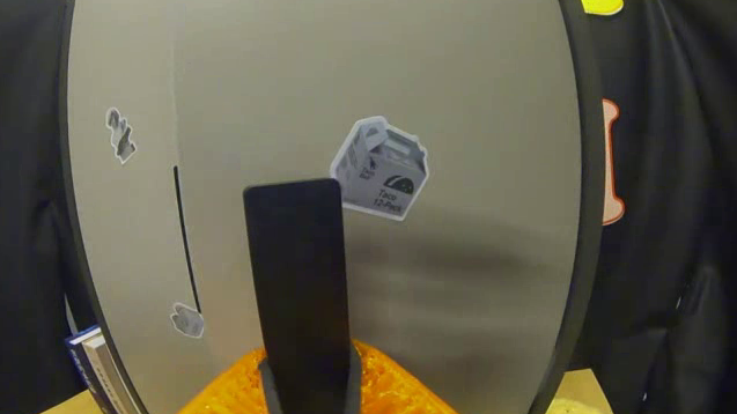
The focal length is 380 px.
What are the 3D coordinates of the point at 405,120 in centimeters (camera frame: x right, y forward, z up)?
(1.5, 14.1, 3.8)

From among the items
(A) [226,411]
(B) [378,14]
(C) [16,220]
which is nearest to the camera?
(A) [226,411]

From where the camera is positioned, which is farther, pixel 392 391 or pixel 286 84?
pixel 286 84

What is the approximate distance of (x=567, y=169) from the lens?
14.2 centimetres

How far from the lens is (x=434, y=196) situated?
0.144m

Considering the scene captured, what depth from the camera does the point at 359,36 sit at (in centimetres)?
13.6

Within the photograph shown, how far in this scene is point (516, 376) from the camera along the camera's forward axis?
159mm

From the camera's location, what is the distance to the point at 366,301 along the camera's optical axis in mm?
152

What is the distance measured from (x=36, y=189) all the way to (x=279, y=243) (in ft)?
3.272

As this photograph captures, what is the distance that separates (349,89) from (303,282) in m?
0.085

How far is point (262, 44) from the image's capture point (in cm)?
13.7

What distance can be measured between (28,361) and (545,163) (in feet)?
3.923

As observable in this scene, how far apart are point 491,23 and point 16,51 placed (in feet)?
3.752

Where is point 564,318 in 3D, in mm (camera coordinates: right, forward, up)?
(94, 153, -60)

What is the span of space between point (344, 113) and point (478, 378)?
151 millimetres

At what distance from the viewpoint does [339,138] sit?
0.142 metres

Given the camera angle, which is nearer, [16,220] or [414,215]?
[414,215]

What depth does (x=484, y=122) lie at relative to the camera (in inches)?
5.46

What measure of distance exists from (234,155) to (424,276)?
9.6cm

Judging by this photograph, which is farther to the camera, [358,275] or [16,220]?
[16,220]

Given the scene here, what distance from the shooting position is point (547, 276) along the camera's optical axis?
149 millimetres

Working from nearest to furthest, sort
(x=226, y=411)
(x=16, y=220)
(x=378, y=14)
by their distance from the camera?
1. (x=226, y=411)
2. (x=378, y=14)
3. (x=16, y=220)

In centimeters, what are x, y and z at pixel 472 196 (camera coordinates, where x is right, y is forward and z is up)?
(4.1, 14.4, 0.5)
